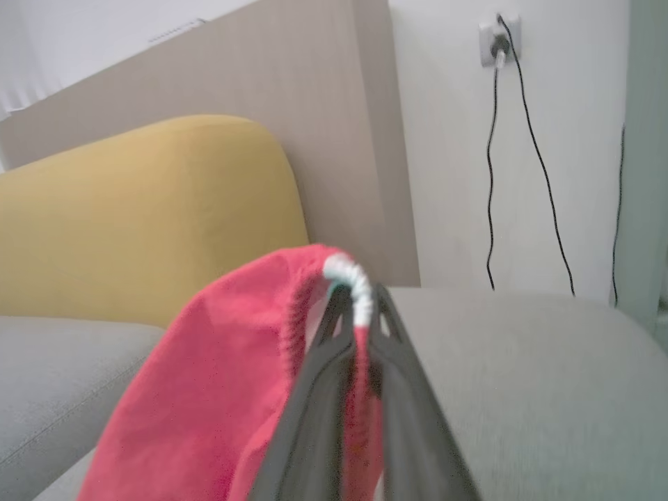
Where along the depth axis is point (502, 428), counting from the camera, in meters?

0.249 m

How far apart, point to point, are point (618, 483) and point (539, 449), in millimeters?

49 mm

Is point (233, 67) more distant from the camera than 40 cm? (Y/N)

Y

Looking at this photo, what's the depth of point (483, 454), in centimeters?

22.8 cm

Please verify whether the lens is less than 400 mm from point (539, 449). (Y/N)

Y

